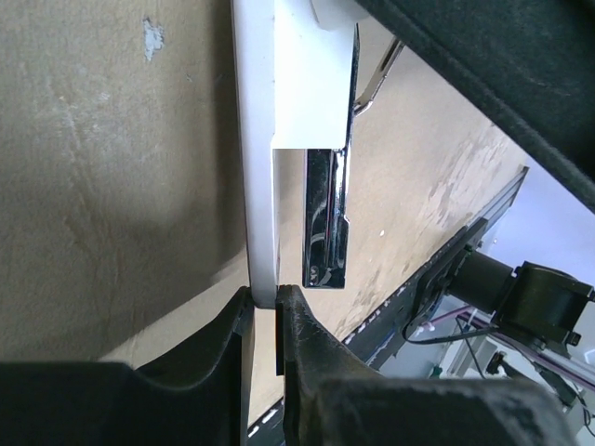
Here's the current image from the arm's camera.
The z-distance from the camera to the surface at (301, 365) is 7.6 centimeters.
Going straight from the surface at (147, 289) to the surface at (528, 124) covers 11.3 centimeters.
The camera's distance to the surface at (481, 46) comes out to 7.5 centimeters.
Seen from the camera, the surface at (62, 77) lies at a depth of 8.2 centimeters.
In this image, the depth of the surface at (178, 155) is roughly 11.3 centimeters.
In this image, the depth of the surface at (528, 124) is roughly 7.9 centimeters.
